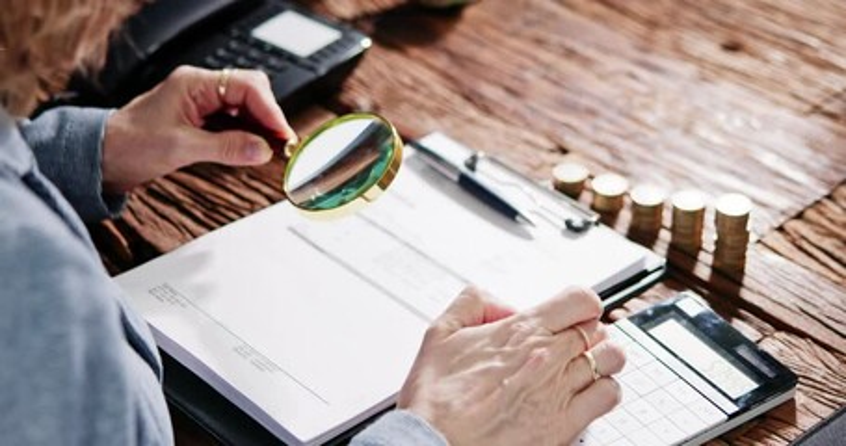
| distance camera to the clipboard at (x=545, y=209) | 157 cm |
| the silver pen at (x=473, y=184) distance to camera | 159 cm |
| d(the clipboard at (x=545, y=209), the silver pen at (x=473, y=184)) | 6 cm |
